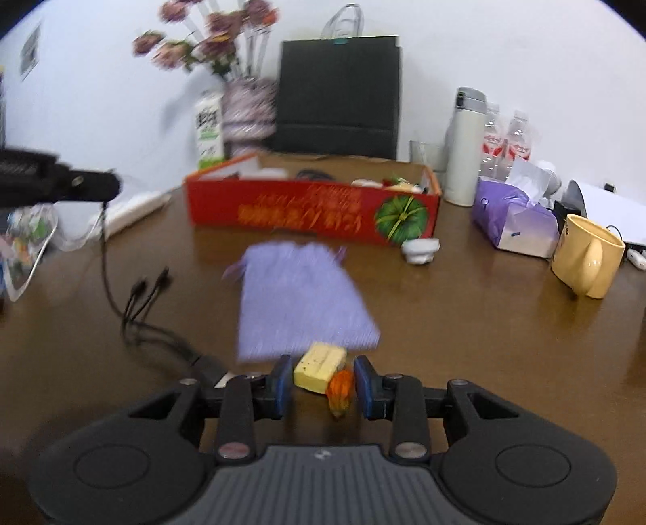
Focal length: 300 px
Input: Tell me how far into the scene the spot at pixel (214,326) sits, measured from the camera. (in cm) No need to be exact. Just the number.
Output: 22
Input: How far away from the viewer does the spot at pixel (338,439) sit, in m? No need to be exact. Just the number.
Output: 0.14
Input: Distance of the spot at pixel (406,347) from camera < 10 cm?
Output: No.
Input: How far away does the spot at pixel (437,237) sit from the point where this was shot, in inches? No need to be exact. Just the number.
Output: 15
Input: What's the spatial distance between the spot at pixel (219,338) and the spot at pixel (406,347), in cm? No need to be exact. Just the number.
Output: 13
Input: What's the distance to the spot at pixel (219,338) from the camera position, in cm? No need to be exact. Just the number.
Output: 21
